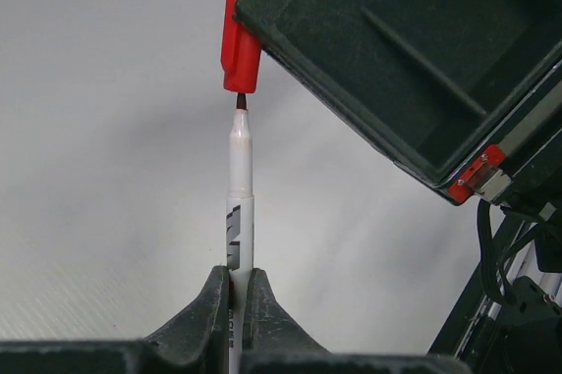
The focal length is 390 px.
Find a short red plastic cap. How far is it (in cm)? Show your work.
Position in the image: (241, 49)
Edge pixels: (222, 42), (261, 46)
Size in pixels = √((261 - 222)² + (46 - 42)²) = 39 px
Physical size ≈ 1.2 cm
Distance = focal length × physical size / size in pixels = 390 × 1.2 / 39 = 12.0 cm
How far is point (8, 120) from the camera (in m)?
0.32
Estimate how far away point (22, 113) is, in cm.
32.3
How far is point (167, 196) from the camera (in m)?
0.34
